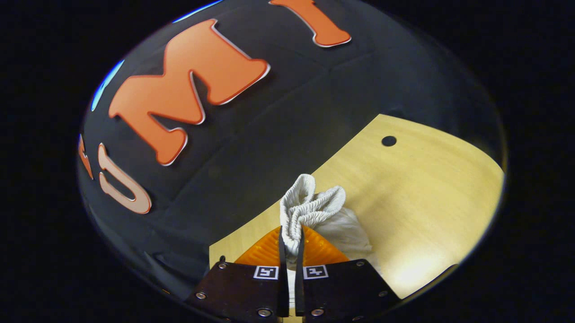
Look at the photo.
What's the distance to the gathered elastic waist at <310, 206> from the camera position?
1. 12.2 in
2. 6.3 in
2.
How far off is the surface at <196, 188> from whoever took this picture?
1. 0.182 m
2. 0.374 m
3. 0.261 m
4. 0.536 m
2.
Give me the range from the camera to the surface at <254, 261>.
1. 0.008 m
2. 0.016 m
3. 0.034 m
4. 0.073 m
4.
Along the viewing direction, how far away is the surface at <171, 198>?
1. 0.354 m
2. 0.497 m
1.
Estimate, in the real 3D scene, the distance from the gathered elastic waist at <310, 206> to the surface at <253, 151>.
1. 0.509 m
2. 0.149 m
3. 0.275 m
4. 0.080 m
3.
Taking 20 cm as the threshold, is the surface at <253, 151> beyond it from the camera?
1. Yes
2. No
1.
